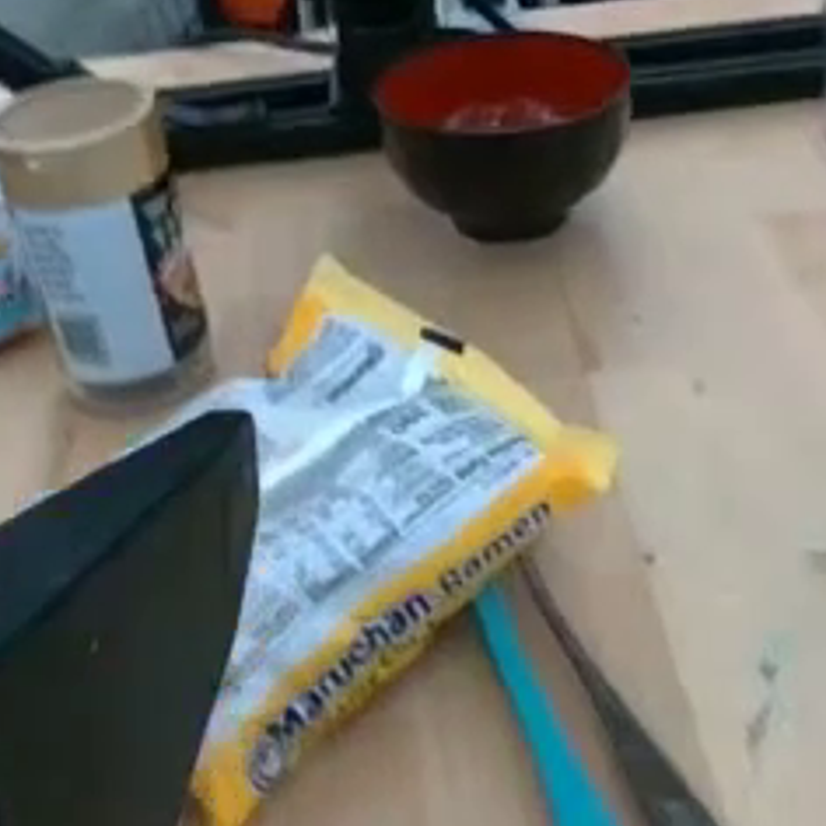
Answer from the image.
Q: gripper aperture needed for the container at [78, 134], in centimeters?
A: 5.4 cm
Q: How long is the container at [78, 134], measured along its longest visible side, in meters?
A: 0.116 m
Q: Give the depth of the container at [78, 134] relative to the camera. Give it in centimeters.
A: 36.9 cm
